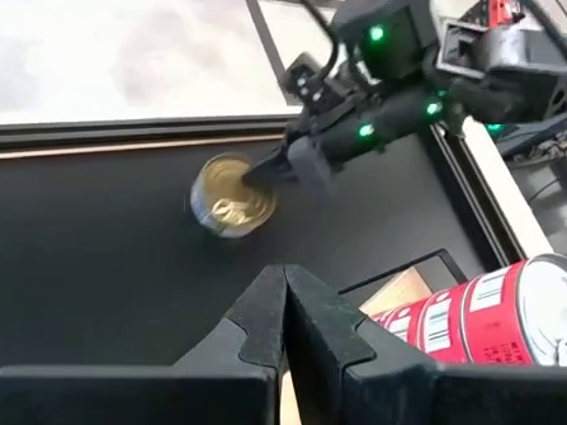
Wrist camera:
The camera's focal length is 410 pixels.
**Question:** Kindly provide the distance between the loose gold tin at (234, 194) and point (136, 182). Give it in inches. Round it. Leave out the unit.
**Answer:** 4

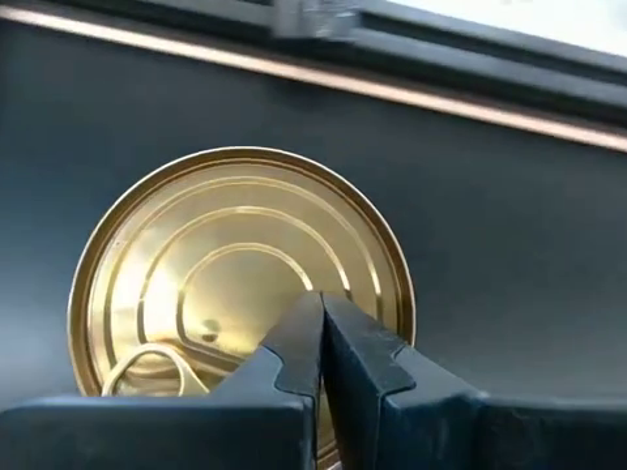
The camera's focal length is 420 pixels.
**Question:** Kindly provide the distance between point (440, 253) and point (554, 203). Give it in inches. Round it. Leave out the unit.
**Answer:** 2

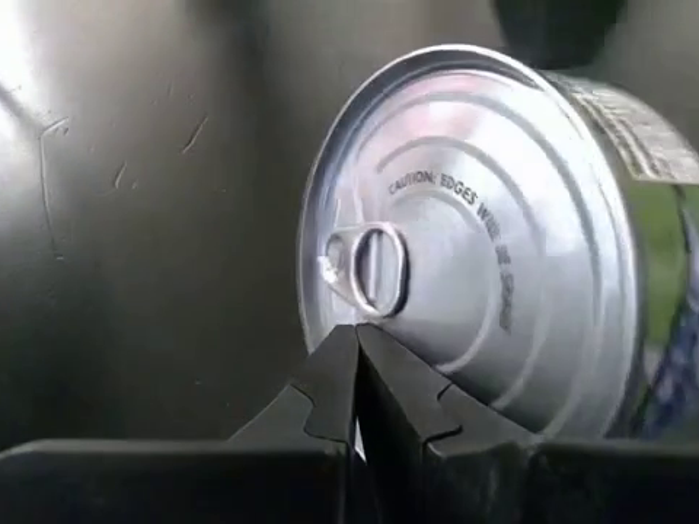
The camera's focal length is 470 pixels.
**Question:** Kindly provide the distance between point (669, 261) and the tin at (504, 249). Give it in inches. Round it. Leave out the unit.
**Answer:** 1

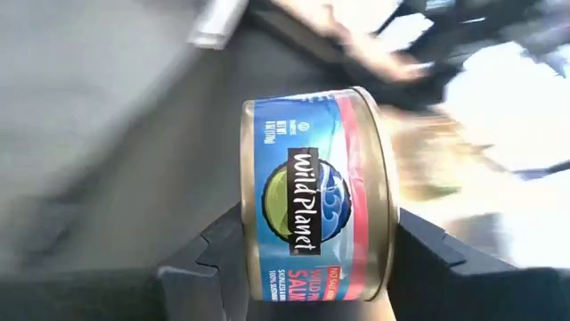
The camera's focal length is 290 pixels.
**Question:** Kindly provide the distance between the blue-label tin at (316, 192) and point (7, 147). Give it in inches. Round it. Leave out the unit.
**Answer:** 14

